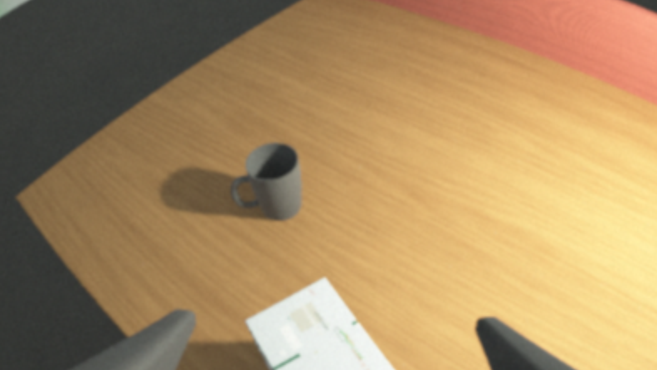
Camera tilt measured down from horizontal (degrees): 48 degrees
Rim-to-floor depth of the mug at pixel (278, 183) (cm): 8.6 centimeters
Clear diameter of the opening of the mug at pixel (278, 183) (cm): 6.9 centimeters
